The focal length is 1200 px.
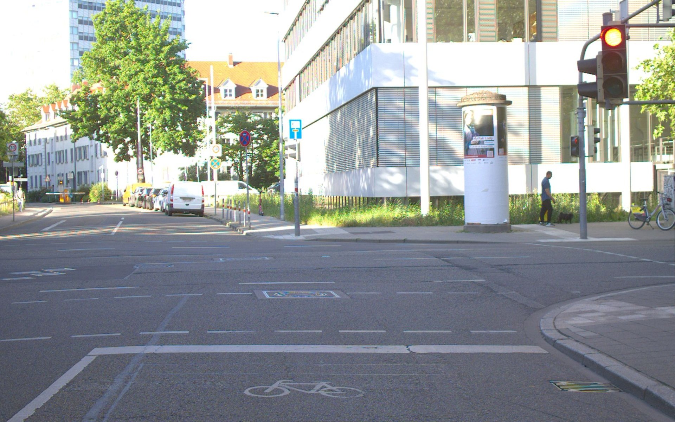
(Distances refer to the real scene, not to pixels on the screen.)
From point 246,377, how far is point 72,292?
28.8 ft

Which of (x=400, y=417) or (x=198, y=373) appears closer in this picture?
(x=400, y=417)

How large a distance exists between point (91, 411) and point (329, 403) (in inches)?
66.4

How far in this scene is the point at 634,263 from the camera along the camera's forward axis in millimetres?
22252

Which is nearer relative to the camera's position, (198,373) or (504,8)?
(198,373)

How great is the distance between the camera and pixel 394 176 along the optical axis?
46962 millimetres

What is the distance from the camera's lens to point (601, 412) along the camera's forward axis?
28.0ft

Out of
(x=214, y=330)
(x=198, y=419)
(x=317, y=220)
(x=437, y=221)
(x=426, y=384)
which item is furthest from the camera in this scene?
(x=317, y=220)

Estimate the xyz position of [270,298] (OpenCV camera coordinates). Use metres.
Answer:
(-0.87, 1.22, 16.19)

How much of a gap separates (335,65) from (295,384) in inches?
2285

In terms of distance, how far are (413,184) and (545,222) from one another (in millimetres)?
8278

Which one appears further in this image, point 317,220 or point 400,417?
point 317,220

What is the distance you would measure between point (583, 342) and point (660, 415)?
3329mm

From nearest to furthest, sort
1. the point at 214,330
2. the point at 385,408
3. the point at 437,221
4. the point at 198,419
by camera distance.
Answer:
1. the point at 198,419
2. the point at 385,408
3. the point at 214,330
4. the point at 437,221

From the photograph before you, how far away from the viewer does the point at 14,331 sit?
534 inches

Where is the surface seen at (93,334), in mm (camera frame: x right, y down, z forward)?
(-2579, 1353, 12869)

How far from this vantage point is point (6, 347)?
12166mm

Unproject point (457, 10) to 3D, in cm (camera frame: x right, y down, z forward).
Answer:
(529, -847, 5217)

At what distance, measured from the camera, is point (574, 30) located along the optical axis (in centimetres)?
4772

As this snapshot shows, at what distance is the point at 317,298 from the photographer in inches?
640

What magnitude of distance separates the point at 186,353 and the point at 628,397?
4.09 metres

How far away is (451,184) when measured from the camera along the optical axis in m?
47.2

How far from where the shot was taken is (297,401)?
878 centimetres
